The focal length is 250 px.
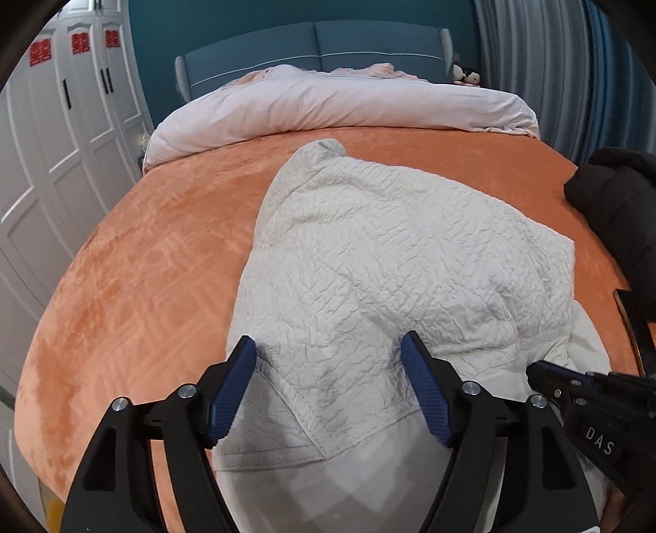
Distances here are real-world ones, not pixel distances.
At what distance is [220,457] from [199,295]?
24.3 centimetres

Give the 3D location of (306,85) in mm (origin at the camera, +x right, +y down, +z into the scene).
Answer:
(-84, -661, 695)

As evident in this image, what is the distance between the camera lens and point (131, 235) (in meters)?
0.438

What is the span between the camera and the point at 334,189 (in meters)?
0.176

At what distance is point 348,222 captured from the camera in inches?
6.24

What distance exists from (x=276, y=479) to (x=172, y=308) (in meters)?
0.272

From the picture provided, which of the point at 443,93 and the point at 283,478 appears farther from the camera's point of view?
the point at 443,93

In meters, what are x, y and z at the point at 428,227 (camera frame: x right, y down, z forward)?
(0.058, -0.029, 0.141)

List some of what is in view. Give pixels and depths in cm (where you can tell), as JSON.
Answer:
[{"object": "pale duvet", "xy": [336, 103], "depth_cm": 70.4}, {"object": "large cream-white padded jacket", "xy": [381, 263], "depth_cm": 13.5}, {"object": "black garment", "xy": [615, 205]}, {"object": "orange bedspread", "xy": [156, 254], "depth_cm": 37.3}]

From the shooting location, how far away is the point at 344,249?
0.147 metres

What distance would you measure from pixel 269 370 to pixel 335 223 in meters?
0.098

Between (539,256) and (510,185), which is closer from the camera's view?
(539,256)

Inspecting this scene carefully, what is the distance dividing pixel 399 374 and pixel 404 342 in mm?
17

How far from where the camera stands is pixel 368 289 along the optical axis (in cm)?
12.9

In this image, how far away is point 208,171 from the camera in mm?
622

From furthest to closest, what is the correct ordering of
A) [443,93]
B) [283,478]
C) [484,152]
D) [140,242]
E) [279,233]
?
[443,93], [484,152], [140,242], [279,233], [283,478]

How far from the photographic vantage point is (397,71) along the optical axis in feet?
3.824

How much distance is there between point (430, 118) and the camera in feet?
2.357
